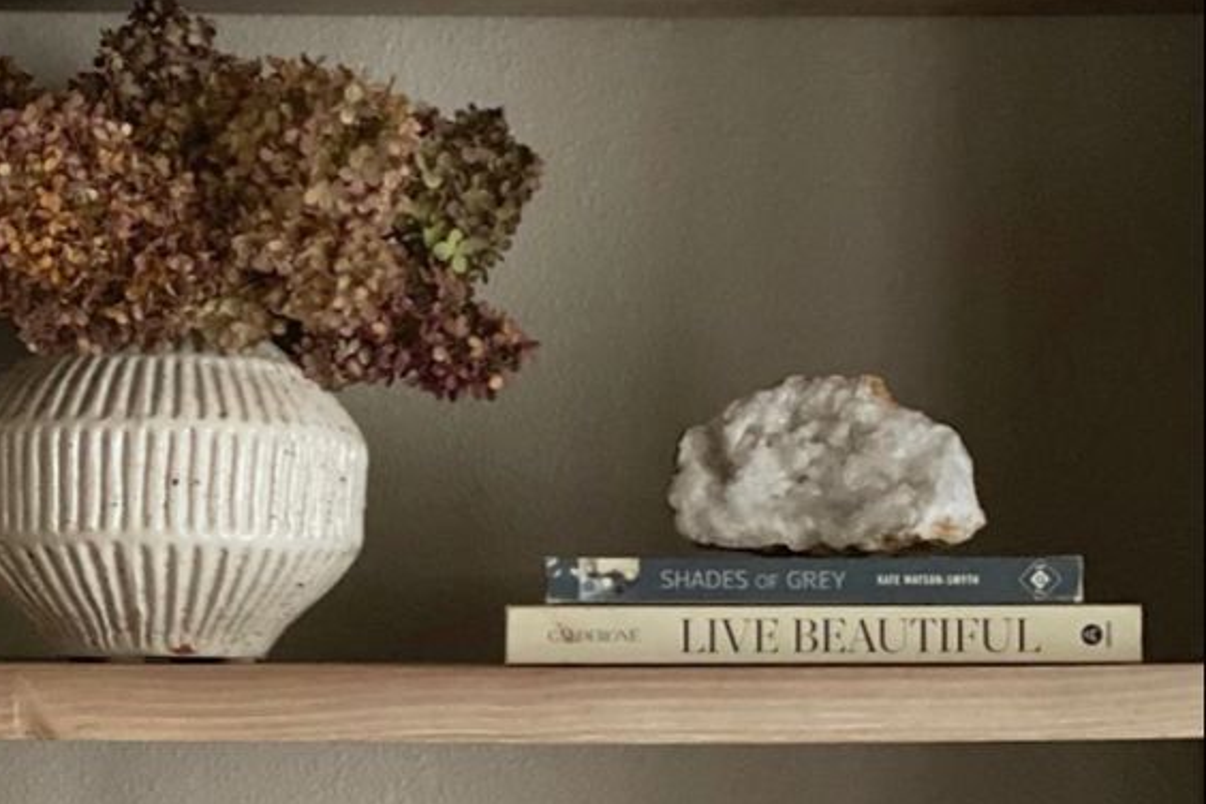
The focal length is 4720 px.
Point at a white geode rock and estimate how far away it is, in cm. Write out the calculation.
Position in the image: (824, 471)
Edge pixels: (676, 469), (973, 480)
Apparent span = sqrt((973 - 676)**2 + (480 - 469)**2) = 297 px
Physical span ~ 13.2 cm
Distance = focal length * physical span / apparent span = 4720 * 13.2 / 297 = 209.8 cm
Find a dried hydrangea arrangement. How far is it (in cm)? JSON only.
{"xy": [146, 208], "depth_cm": 199.1}
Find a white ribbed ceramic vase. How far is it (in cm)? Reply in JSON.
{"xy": [161, 499], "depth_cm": 204.2}
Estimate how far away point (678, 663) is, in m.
2.047
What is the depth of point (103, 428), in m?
2.042
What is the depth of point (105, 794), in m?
2.320
